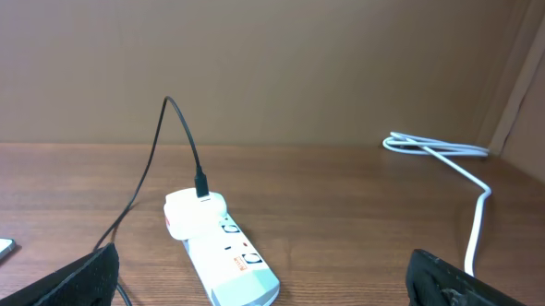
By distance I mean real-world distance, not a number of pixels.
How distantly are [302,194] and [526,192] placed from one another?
0.388 metres

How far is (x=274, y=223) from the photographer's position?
0.408 metres

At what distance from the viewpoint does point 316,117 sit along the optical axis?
2.086 ft

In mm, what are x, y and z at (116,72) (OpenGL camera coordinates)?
(-299, 155, -564)

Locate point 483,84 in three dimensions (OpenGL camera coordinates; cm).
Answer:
(43.9, 14.3, -63.1)

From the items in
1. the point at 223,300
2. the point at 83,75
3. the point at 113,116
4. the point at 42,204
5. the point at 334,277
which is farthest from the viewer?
the point at 113,116

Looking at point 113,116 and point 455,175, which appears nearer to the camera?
point 455,175

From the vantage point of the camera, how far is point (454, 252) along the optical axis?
374 millimetres

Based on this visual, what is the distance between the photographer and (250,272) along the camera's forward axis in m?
0.297

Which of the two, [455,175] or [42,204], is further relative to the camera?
[455,175]

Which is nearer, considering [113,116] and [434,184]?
[434,184]

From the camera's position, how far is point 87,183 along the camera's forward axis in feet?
1.548

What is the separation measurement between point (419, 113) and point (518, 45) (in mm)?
218

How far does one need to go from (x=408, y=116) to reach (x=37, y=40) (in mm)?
743

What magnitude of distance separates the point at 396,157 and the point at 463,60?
23.2 cm

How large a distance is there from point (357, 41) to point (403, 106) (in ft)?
0.572

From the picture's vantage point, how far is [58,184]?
46.8 cm

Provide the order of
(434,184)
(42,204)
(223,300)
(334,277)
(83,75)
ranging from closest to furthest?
(223,300) → (334,277) → (42,204) → (434,184) → (83,75)

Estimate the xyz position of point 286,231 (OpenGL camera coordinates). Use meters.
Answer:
(0.019, -0.104, -0.393)

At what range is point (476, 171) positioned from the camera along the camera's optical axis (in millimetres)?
580

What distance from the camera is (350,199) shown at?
471 millimetres

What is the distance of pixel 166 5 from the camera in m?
0.522

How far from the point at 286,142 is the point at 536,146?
47.8cm
